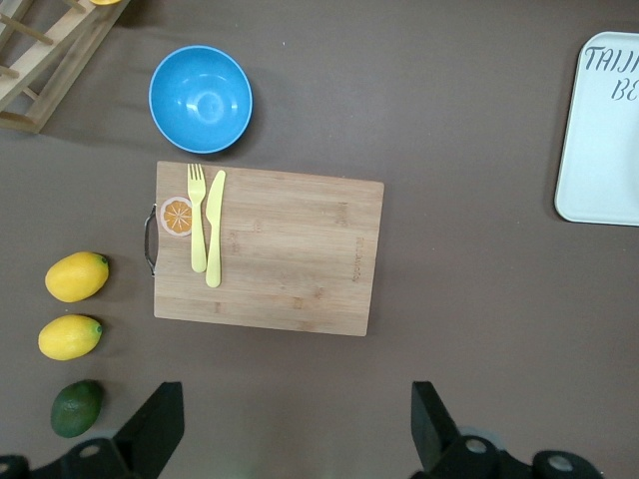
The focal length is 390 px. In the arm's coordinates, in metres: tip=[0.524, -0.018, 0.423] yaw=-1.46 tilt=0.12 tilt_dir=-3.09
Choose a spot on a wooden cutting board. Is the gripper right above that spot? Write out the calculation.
Wooden cutting board: at (301, 234)
Going straight down, the gripper lands at: (317, 228)
Error right in the image: about -0.025 m
Error up in the image: about -0.007 m
Image right, in the arm's axes = (cos(yaw), sin(yaw)) = (cos(-1.46), sin(-1.46)) = (0.111, -0.994)
Image up, in the arm's axes = (-sin(yaw), cos(yaw)) = (0.994, 0.111)
Move = error right * image right + error up * image up = -0.025 * (0.111, -0.994) + (-0.007) * (0.994, 0.111) = (-0.010, 0.024) m
New position = tip + move = (0.524, -0.018) + (-0.010, 0.024) = (0.514, 0.006) m
Length of the move = sqrt((-0.010)^2 + 0.024^2) = 0.026 m
Lined up (within 0.02 m)? 0.026 >= 0.02, so no
